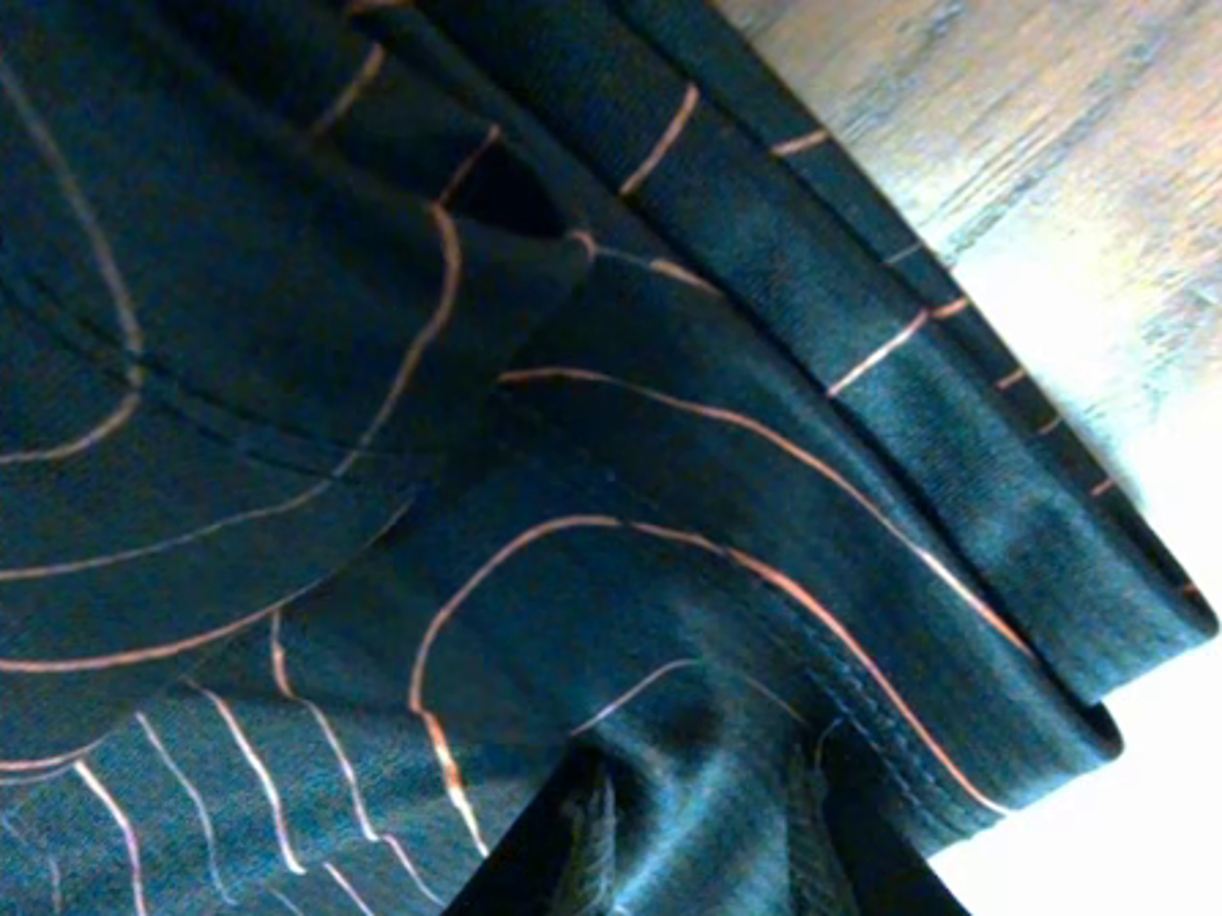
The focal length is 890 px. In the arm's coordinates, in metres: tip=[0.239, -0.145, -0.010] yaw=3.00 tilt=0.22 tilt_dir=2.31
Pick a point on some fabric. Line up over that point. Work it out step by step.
Fabric: pixel (444, 436)
Going straight down, the gripper lands at: (690, 802)
Gap right in the image ≈ -0.019 m
Gap up in the image ≈ 0.046 m
Image right, in the arm's axes = (cos(yaw), sin(yaw)) = (cos(3.00), sin(3.00)) = (-0.990, 0.141)
Image up, in the arm's axes = (-sin(yaw), cos(yaw)) = (-0.141, -0.990)
Move = gap right × image right + gap up × image up = -0.019 × (-0.990, 0.141) + 0.046 × (-0.141, -0.990) = (0.012, -0.048) m
New position = tip + move = (0.239, -0.145) + (0.012, -0.048) = (0.251, -0.193) m
Distance to move = √(0.012² + (-0.048)²) = 0.049 m
Lined up already (within 0.02 m)? 0.049 ≥ 0.02, so no
